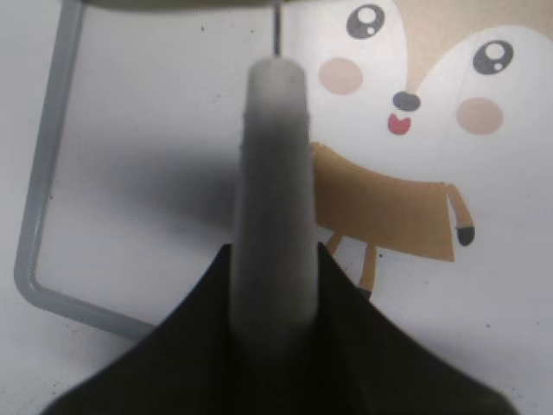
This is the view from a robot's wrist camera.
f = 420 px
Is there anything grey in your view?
Yes, there is a long grey object in the middle of the view.
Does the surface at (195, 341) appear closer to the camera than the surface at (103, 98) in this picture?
yes
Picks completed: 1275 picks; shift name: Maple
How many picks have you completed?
1275 picks
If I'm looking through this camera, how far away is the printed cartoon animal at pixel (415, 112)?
5.0 inches
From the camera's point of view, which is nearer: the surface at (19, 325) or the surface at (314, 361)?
the surface at (314, 361)
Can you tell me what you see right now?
A blurry grey, handle-like object stands out close to the camera, above a pale surface printed with a brown and white cartoon animal and edged partly by a grey border.
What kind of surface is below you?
A pale surface with a printed cartoon
